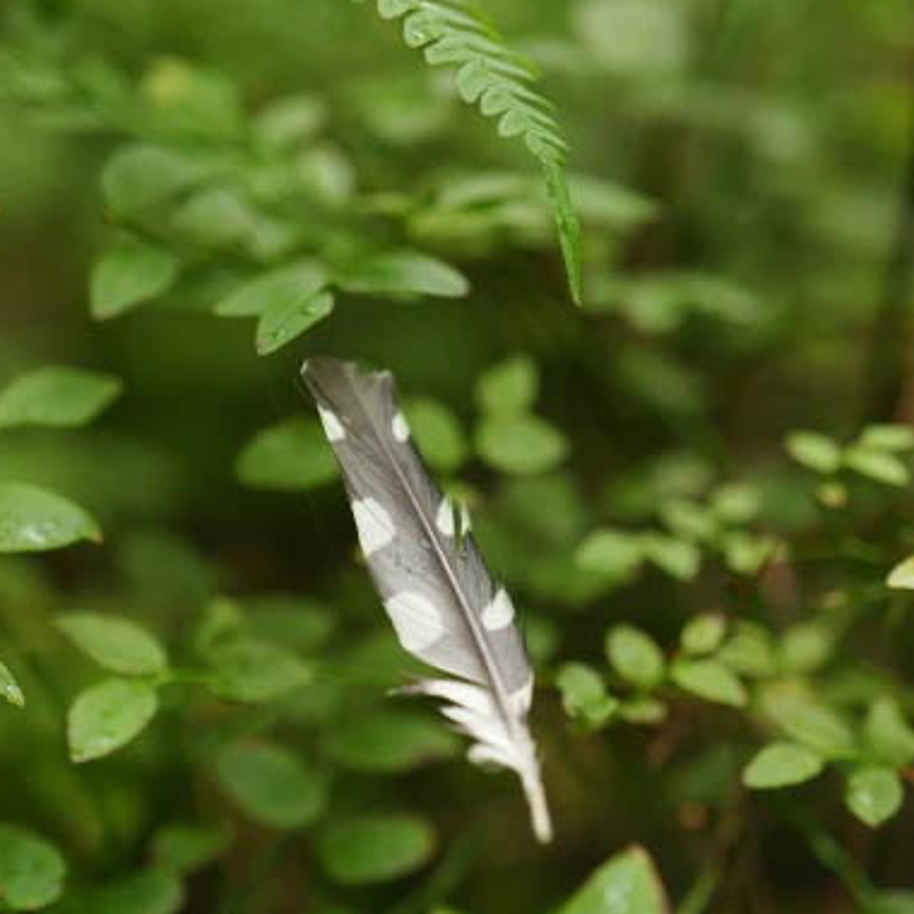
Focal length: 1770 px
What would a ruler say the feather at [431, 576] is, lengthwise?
0.062 metres.
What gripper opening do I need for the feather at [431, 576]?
0.013 metres.
